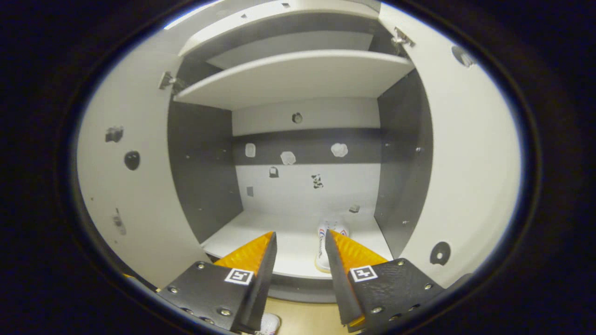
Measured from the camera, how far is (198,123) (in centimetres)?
32.5

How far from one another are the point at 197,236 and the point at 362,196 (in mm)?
522

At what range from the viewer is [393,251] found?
9.76 inches

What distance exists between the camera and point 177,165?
0.26 metres

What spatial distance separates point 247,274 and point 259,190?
1.556 feet

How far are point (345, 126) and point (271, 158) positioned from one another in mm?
265

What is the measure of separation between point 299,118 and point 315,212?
0.36 metres

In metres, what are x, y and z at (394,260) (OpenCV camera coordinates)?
(0.062, 0.067, 0.066)

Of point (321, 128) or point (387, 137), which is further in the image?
point (321, 128)

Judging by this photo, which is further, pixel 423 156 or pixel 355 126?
pixel 355 126

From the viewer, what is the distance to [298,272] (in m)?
0.25

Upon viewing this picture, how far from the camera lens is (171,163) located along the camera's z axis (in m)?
0.24

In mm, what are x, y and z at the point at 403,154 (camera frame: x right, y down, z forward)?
(216, -39, 251)

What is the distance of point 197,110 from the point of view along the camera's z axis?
12.22 inches

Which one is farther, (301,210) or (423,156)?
(301,210)

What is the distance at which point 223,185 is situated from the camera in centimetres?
45.1

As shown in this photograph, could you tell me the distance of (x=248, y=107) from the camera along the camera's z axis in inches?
17.66

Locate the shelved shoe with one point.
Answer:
(323, 232)
